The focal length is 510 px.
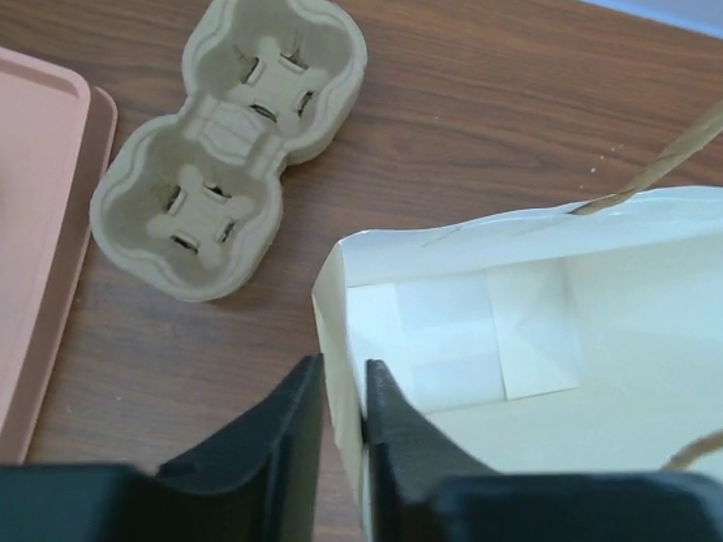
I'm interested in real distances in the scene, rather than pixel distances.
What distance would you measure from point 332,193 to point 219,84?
11.2cm

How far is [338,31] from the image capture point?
0.336 m

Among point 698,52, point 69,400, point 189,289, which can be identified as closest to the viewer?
point 189,289

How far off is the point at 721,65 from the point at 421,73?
0.904 ft

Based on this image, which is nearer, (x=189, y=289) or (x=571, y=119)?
(x=189, y=289)

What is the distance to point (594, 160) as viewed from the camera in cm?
42.8

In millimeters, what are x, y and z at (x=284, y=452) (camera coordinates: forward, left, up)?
(82, 12, -30)

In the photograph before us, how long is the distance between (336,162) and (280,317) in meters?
0.129

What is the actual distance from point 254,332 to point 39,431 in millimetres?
168

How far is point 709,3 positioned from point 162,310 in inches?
20.00

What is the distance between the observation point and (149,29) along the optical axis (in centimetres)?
39.5

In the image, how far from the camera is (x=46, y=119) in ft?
1.202

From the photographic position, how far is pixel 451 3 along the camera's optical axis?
0.424 meters

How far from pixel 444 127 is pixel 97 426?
0.352 meters

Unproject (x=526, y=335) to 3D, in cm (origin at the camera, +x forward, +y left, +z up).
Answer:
(37.3, -12.3, -4.8)

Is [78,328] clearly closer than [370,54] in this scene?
Yes

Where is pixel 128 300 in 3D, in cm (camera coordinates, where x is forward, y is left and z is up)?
(37.9, 17.3, -2.2)

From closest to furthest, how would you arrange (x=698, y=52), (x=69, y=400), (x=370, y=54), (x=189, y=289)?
1. (x=189, y=289)
2. (x=69, y=400)
3. (x=370, y=54)
4. (x=698, y=52)

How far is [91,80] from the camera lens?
0.388 meters

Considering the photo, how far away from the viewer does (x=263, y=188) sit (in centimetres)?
32.8

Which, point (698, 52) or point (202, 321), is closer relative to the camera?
point (202, 321)

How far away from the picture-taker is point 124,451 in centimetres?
37.0

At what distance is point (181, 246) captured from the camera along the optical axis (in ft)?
1.154
